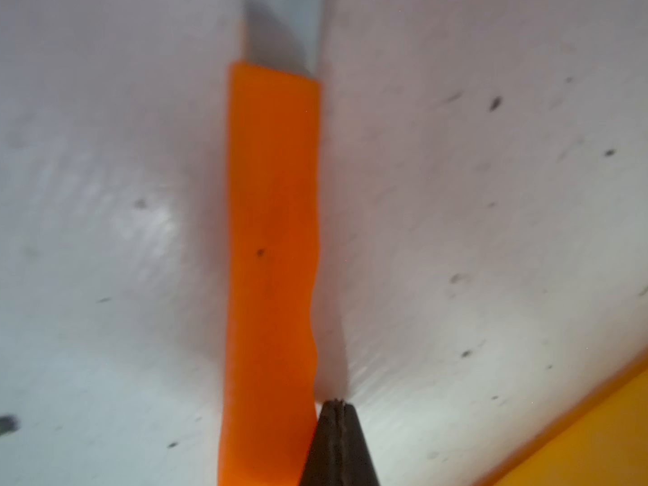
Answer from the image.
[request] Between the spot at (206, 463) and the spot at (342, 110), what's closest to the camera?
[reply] spot at (342, 110)
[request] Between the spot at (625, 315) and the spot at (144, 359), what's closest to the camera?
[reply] spot at (144, 359)
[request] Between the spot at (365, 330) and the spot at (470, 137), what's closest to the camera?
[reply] spot at (470, 137)
